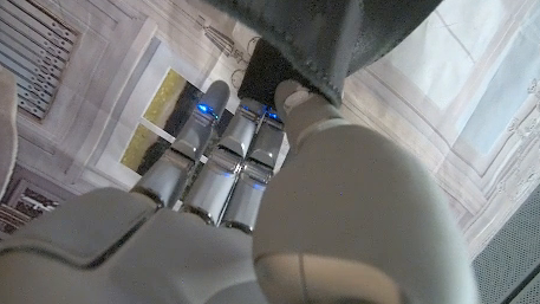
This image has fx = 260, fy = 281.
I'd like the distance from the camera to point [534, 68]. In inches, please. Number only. 18.0
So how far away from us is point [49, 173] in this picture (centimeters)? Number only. 38.1
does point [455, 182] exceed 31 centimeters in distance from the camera yes
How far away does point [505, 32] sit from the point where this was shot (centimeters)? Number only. 42.6
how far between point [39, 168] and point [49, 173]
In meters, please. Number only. 0.014
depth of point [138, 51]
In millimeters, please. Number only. 375
